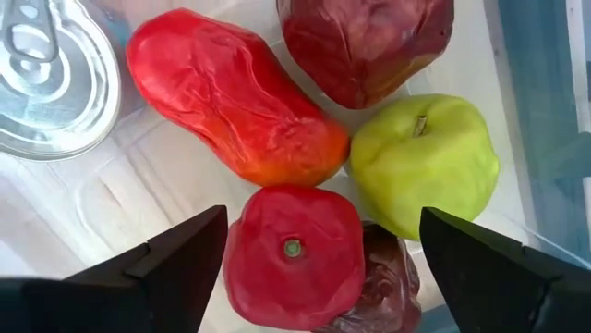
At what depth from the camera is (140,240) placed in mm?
213

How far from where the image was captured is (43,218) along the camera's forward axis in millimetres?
204

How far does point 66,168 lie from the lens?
19.3cm

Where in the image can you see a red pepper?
(294,259)

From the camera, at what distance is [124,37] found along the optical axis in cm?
16.7

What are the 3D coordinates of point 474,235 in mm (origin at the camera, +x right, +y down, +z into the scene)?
(48, 18, 80)

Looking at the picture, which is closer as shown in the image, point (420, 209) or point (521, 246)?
point (521, 246)

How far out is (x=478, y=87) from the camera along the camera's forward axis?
0.184 m

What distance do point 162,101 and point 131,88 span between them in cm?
6.2

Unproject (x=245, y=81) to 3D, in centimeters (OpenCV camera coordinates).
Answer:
(-2.2, -3.7, 12.9)

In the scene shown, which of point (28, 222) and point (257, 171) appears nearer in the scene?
point (257, 171)

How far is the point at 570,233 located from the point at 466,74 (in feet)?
0.504

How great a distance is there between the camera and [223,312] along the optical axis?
0.780 ft

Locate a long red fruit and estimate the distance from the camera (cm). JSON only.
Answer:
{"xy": [231, 97], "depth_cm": 12.9}

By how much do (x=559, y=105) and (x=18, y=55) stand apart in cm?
29.6

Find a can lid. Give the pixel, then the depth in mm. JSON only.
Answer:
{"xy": [51, 75], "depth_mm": 134}

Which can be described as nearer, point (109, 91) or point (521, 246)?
point (521, 246)

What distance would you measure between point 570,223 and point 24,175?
384mm

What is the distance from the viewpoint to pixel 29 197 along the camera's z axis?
19.9 cm

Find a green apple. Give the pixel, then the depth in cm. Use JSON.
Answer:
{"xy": [423, 166], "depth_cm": 12.9}

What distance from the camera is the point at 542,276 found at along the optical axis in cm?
6.0
